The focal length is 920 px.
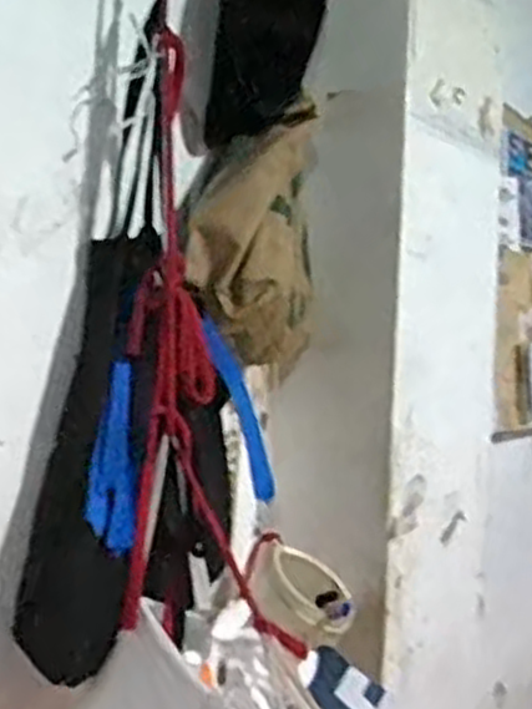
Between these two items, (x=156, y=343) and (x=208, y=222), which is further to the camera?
(x=208, y=222)

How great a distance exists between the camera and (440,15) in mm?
1101

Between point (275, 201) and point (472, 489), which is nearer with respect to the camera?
point (275, 201)

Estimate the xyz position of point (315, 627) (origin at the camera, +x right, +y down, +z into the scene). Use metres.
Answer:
(0.051, 0.283, 0.996)

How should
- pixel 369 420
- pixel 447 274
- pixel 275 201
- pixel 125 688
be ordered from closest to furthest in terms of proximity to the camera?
pixel 125 688, pixel 275 201, pixel 369 420, pixel 447 274

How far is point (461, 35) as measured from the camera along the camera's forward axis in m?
1.142

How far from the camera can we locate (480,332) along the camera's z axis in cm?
131.1

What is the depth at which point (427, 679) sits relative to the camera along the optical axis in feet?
3.796

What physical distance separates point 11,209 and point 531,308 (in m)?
1.283

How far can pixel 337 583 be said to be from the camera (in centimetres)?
105.1

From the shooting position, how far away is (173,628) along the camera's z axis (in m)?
0.803

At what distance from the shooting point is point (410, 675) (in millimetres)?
1111

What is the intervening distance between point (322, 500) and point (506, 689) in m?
1.030

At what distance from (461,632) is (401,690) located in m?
0.203

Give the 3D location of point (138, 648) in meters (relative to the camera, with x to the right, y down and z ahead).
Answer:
(-0.103, 0.237, 0.771)

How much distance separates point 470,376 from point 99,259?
23.79 inches

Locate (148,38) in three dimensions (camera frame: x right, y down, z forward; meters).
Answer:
(-0.111, -0.300, 0.852)

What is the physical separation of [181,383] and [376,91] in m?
0.449

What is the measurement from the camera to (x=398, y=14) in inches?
41.48

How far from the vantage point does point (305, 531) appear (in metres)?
1.083

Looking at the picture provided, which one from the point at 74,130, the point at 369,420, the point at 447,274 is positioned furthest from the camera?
the point at 447,274

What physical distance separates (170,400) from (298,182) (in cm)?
31.9

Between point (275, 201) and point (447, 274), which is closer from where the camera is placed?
point (275, 201)
